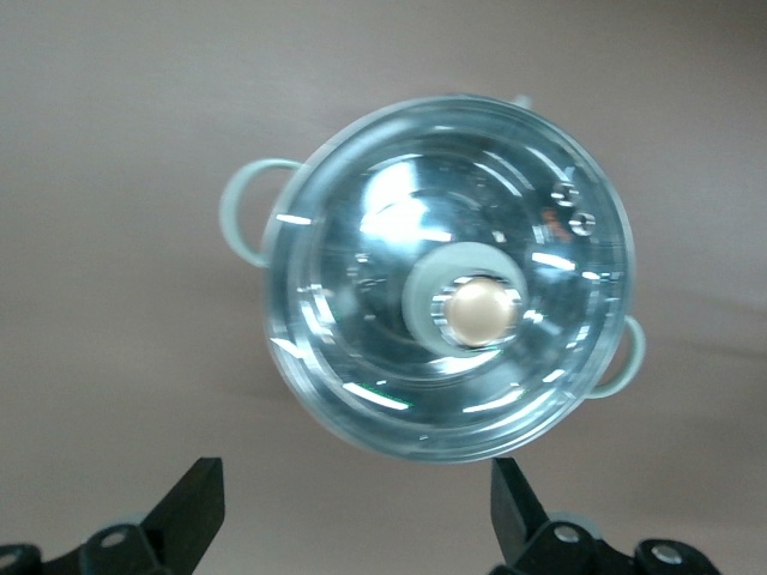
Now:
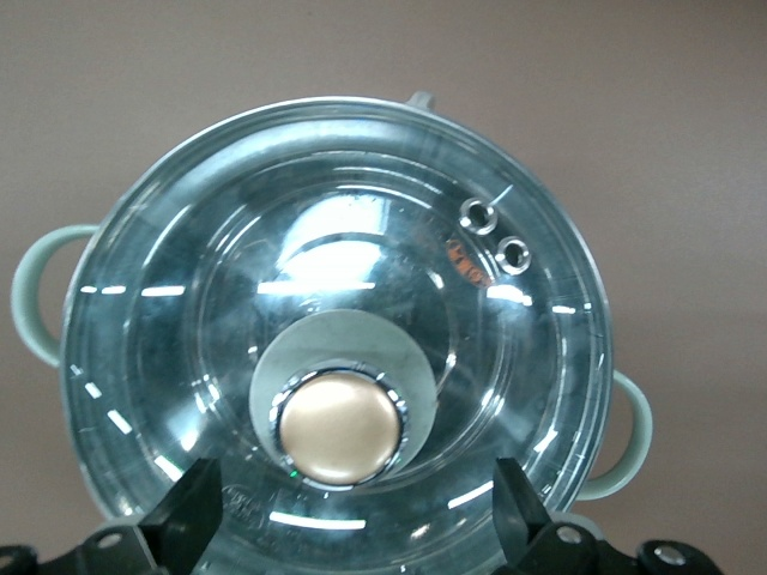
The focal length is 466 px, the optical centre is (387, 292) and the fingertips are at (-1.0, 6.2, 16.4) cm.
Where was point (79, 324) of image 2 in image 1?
[285, 230]
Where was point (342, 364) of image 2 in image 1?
[486, 274]
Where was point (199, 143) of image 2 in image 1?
[391, 110]
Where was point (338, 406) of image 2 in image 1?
[484, 299]
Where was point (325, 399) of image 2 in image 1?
[477, 294]
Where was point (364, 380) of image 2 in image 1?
[499, 285]
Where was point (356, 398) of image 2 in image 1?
[495, 295]
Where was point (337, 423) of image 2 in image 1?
[483, 309]
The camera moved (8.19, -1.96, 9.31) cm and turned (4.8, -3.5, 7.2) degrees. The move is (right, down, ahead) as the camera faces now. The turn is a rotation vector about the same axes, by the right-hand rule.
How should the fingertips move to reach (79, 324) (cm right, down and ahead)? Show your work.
Match in image 1: (285, 230)
Lens distortion: small
Corrected for the turn = (285, 230) rotated by (-4.8, 3.5, -7.2) degrees = (311, 281)
Shift in x = 311 - 79 = 232 px
Pixels from centre = 311 - 387 = -76 px
Depth = (focal length × move right - pixels from centre × move ahead) / shift = (466 × 8.19 - (-76) × 9.31) / 232 = (3816.54 - (-707.56)) / 232 = 4524.1 / 232 = 19.5 cm
Right of the camera = (x - centre x) × depth / focal length = (79 - 387) × 19.5 / 466 = -12.9 cm
Down from the camera = (y - centre y) × depth / focal length = (324 - 292) × 19.5 / 466 = 1.3 cm
From the fingertips = (right, down, depth) - fingertips = (-12.9, 1.3, 19.5) - (-1.0, 6.2, 16.4) = (-11.9, -4.9, 3.1) cm
If I closed now, would that point be between the fingertips? no
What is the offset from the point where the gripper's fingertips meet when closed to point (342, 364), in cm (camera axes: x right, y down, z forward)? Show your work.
Match in image 1: (486, 274)
Lens distortion: small
Corrected for the turn = (486, 274) rotated by (-4.8, 3.5, -7.2) degrees = (515, 299)
Shift in x = 515 - 342 = 173 px
Pixels from centre = 515 - 387 = 128 px
Depth = (focal length × move right - pixels from centre × move ahead) / shift = (466 × 8.19 - 128 × 9.31) / 173 = (3816.54 - 1191.68) / 173 = 2624.86 / 173 = 15.2 cm
Right of the camera = (x - centre x) × depth / focal length = (342 - 387) × 15.2 / 466 = -1.5 cm
Down from the camera = (y - centre y) × depth / focal length = (364 - 292) × 15.2 / 466 = 2.3 cm
From the fingertips = (right, down, depth) - fingertips = (-1.5, 2.3, 15.2) - (-1.0, 6.2, 16.4) = (-0.5, -3.9, -1.2) cm
If I closed now, would that point be between the fingertips? no
